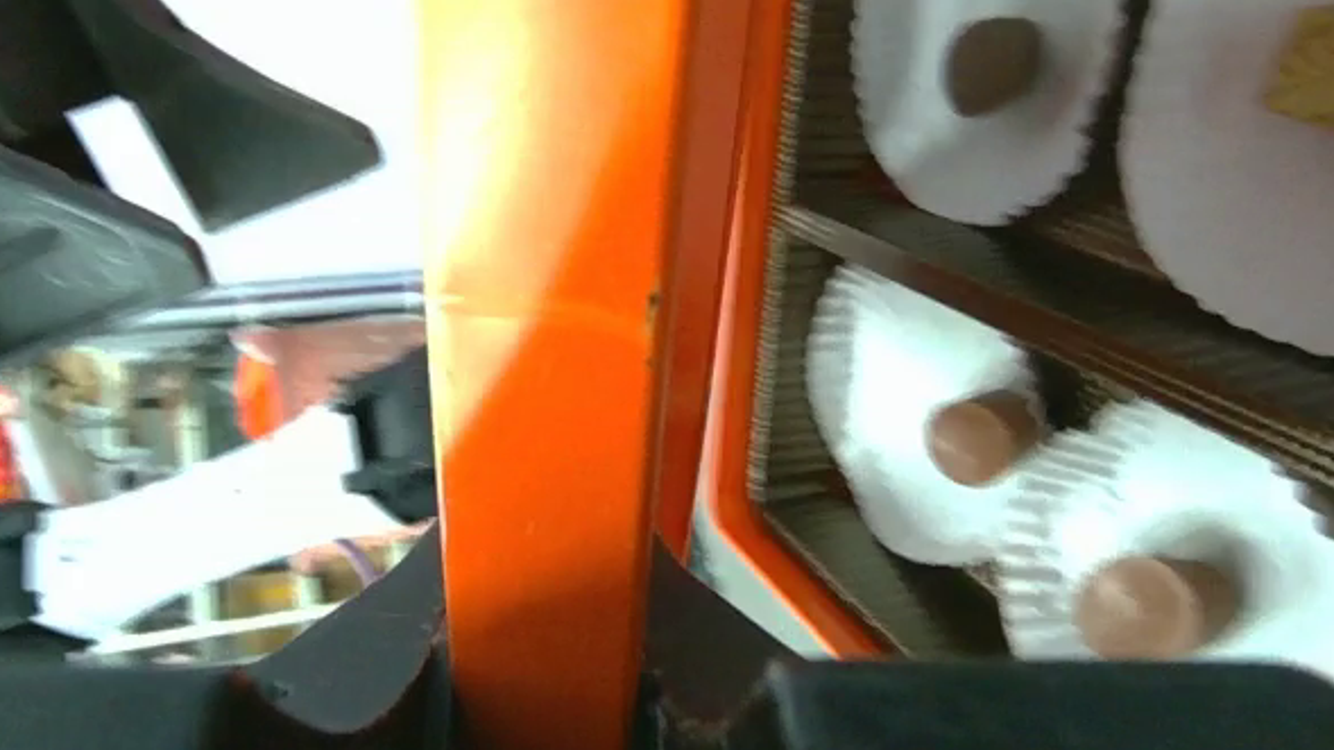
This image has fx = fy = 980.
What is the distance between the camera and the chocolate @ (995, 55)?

about 23.8 centimeters

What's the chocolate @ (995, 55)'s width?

about 2.4 centimeters

